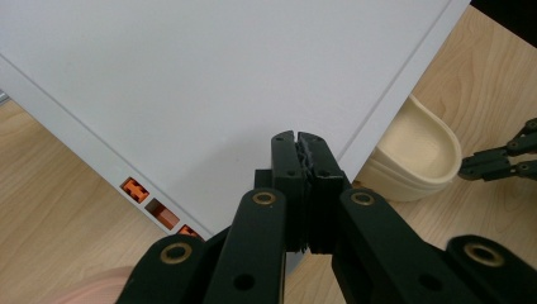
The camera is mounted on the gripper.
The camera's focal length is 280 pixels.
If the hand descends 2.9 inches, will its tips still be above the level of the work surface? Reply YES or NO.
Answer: YES
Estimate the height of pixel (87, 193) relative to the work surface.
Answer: 0.0 inches
